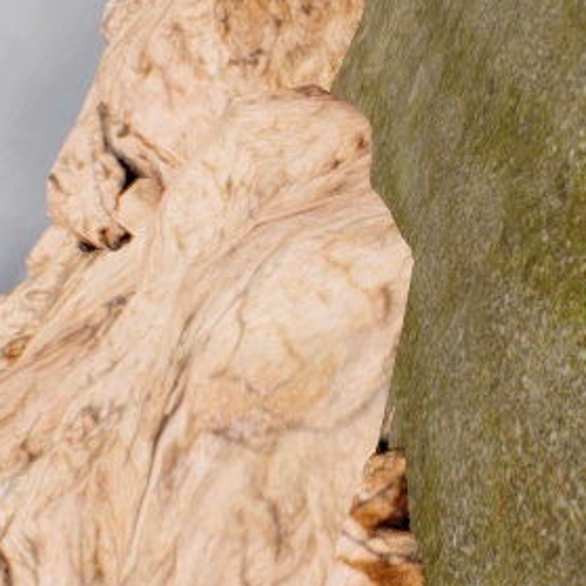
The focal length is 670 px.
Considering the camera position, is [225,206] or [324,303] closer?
[324,303]

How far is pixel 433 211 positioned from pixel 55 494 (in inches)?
385

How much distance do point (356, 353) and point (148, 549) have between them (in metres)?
4.35

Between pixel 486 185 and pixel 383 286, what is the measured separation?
3123 mm

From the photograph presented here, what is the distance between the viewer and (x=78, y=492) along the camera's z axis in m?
14.2

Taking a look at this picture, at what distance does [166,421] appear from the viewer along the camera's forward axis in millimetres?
12278

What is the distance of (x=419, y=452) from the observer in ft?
23.5

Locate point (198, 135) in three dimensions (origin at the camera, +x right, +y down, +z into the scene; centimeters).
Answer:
(-393, -691, 2947)

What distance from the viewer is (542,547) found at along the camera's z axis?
442cm

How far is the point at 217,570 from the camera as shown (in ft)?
31.5

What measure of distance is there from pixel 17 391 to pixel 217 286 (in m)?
17.7

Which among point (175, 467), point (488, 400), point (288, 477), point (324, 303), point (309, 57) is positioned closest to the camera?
point (488, 400)

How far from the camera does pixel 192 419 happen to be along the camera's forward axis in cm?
1142

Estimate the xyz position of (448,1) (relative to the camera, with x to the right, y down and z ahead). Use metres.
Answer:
(3.16, -5.99, 12.79)

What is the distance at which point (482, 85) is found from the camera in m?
8.27

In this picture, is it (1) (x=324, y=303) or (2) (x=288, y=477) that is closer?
(2) (x=288, y=477)

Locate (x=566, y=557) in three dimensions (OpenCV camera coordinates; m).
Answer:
(1.69, 1.61, 4.17)

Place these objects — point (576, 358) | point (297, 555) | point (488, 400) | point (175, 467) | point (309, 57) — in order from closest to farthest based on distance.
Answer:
point (576, 358), point (488, 400), point (297, 555), point (175, 467), point (309, 57)

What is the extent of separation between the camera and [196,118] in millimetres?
29042

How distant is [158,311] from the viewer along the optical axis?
17.8m

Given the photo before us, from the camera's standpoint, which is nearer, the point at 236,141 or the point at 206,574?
the point at 206,574

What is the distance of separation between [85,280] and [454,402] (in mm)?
34256

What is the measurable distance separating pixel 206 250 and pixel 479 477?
1304cm
